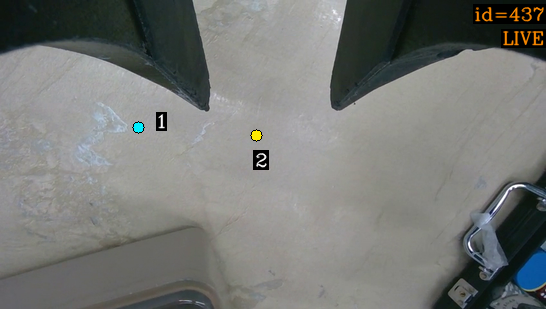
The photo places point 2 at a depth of 27.6cm.
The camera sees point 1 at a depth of 25.6cm.
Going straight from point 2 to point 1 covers 11.0cm.
